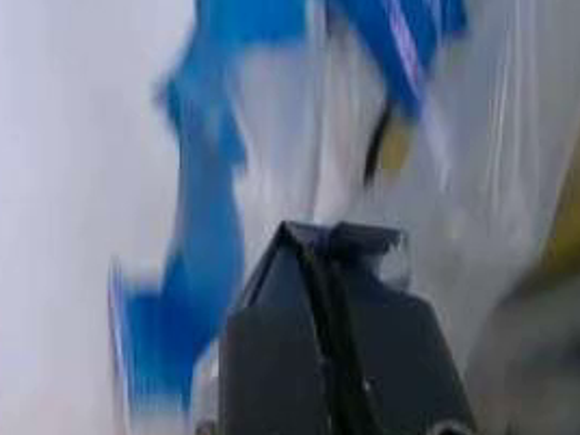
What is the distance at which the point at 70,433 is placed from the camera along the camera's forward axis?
0.722 meters

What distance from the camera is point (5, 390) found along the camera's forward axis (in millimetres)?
813

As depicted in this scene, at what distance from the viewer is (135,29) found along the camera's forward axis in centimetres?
51.8

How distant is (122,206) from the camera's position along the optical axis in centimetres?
57.6

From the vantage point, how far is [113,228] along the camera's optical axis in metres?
0.590

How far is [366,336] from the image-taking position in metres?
0.124

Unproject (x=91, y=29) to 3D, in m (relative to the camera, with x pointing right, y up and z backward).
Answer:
(-0.157, 0.110, -0.552)

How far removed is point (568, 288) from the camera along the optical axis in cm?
33.0

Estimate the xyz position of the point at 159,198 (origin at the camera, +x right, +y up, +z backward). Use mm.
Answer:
(-102, 11, -541)

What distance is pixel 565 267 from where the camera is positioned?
0.327 m

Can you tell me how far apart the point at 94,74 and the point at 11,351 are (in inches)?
13.09

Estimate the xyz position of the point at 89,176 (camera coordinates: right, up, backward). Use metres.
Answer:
(-0.173, 0.026, -0.599)

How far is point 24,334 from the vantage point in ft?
2.446
